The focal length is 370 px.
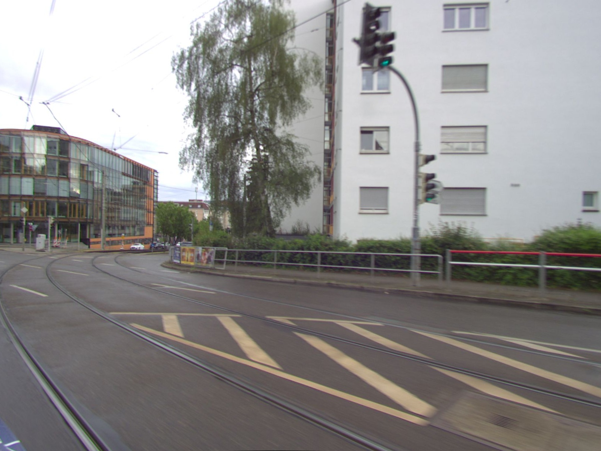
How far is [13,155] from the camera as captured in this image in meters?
54.7

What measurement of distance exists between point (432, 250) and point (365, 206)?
5364 mm

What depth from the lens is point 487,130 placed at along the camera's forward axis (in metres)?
17.6

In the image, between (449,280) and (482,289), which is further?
(449,280)

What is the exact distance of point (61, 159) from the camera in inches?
2268

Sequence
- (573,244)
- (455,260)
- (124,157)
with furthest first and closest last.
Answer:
(124,157)
(455,260)
(573,244)

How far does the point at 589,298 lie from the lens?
8416 mm

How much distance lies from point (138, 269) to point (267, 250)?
5793 mm

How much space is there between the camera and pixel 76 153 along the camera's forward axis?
59.8 metres

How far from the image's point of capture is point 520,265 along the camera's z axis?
1108cm

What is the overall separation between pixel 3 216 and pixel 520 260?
2666 inches

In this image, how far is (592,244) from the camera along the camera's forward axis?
1006 centimetres

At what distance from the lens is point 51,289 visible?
9173mm

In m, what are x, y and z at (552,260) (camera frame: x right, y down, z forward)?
(5.76, 0.78, 8.93)

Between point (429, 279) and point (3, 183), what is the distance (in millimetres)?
65178

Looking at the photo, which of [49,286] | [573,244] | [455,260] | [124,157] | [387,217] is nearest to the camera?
[49,286]

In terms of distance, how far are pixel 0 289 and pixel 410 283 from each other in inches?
420

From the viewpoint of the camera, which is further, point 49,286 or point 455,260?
point 455,260

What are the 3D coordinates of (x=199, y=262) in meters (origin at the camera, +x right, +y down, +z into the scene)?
(-4.79, 1.71, 17.57)

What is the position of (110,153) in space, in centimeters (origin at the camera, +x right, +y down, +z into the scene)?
(-3631, -1334, 6958)

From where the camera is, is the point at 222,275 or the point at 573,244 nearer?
the point at 573,244

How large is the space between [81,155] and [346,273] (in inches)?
2451

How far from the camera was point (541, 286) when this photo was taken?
10.4 m
